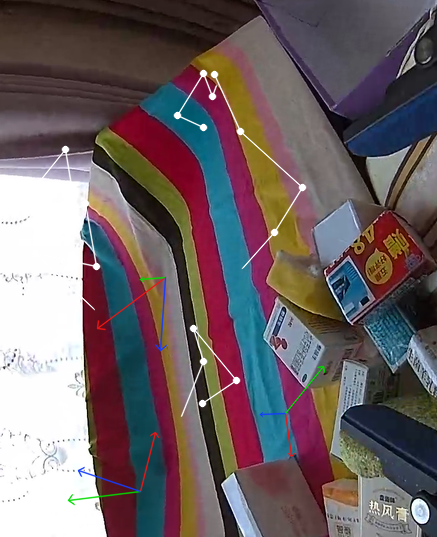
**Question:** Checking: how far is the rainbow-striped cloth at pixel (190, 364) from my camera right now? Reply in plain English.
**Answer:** That's 54.8 centimetres.

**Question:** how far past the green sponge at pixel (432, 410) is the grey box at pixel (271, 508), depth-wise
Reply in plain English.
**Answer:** Close to 10.4 centimetres.

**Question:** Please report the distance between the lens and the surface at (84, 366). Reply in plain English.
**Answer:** Depth: 69.5 centimetres.

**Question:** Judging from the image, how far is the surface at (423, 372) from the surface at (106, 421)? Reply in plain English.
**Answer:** I'd say 62.0 centimetres.

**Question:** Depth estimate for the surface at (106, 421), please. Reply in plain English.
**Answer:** Somewhere near 63.9 centimetres.

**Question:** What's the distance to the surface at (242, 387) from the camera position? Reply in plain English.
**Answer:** The camera is 40.5 centimetres from the surface at (242, 387).

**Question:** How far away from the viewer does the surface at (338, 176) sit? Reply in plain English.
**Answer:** That's 29.0 centimetres.

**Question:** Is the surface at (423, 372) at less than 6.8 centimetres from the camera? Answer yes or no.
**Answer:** no

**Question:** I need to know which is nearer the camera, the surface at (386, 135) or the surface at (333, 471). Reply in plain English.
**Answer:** Looks like the surface at (386, 135).

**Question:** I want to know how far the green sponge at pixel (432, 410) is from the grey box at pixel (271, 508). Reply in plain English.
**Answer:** About 17.9 centimetres, straight-line.

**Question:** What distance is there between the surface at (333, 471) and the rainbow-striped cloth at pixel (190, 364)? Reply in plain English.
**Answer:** Estimated: 31.6 centimetres.

